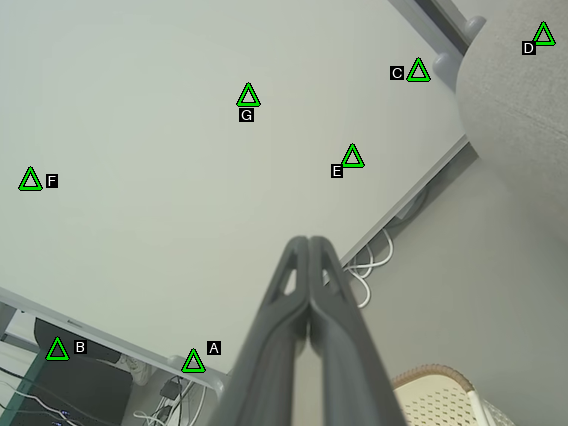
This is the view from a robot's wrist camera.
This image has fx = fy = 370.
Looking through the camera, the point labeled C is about 26.5 inches away.
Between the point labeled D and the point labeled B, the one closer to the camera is the point labeled D.
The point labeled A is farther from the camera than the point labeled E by 10.4 inches.
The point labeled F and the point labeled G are 18.1 inches apart.
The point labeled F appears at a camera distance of 29.2 inches.
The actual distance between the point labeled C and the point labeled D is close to 16.5 inches.
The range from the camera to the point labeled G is 26.9 inches.
